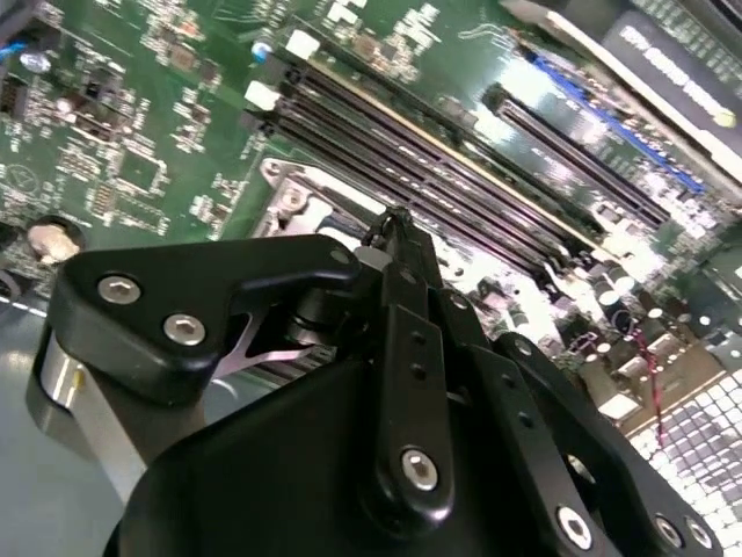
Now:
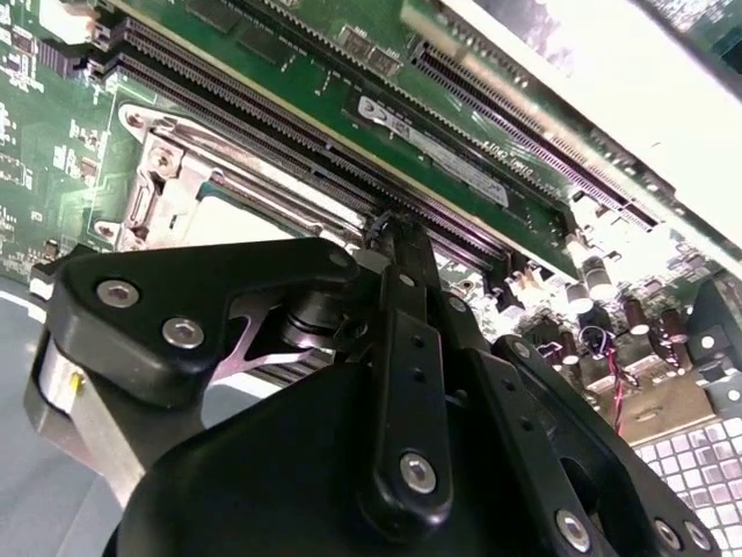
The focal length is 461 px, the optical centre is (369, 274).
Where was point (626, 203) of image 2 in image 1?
[638, 208]
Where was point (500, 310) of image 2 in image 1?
[553, 302]
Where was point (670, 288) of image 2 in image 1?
[671, 279]
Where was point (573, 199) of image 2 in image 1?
[597, 212]
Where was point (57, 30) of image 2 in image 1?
[259, 102]
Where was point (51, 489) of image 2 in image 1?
hidden
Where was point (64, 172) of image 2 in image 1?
[197, 217]
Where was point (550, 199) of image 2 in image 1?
[580, 212]
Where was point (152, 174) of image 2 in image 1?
[278, 213]
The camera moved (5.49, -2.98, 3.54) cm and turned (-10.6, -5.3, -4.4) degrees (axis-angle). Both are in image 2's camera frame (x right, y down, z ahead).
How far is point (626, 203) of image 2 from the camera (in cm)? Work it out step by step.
Same point in image 1: (638, 208)
Lens distortion: small
With the camera's turn undone = (638, 208) rotated by (10.6, 5.3, 4.4) degrees = (720, 136)
Parallax in x = 720 - 626 = 94 px
Pixels from centre = 720 - 369 = 351 px
Depth = (focal length · move right - pixels from centre · move ahead) / parallax = (461 · 5.49 - 351 · 3.54) / 94 = (2530.89 - 1242.54) / 94 = 1288.35 / 94 = 13.7 cm
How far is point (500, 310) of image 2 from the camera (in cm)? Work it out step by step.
Same point in image 1: (553, 302)
Lens distortion: small
With the camera's turn undone = (553, 302) rotated by (10.6, 5.3, 4.4) degrees = (606, 232)
Parallax in x = 606 - 500 = 106 px
Pixels from centre = 606 - 369 = 237 px
Depth = (focal length · move right - pixels from centre · move ahead) / parallax = (461 · 5.49 - 237 · 3.54) / 106 = (2530.89 - 838.98) / 106 = 1691.91 / 106 = 16.0 cm
